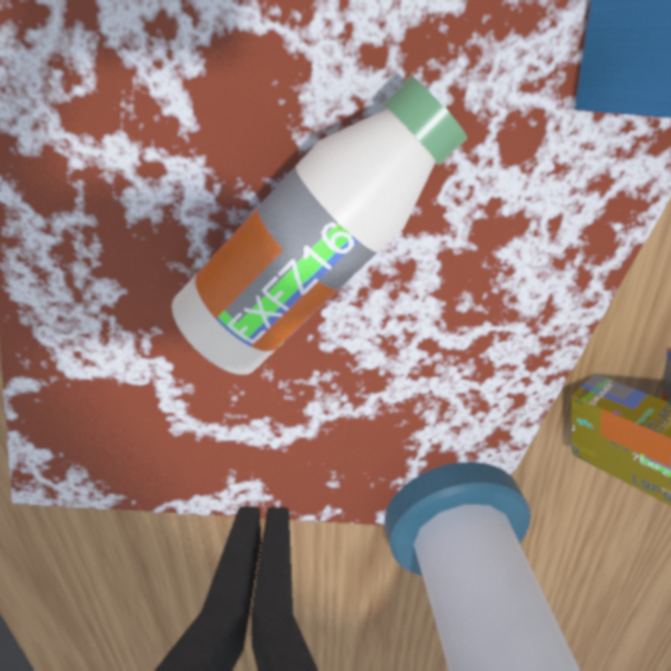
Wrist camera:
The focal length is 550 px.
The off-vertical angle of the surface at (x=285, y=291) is 90 degrees.
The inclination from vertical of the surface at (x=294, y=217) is 46 degrees.
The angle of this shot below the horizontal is 56 degrees.
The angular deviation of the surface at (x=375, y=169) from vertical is 60 degrees.
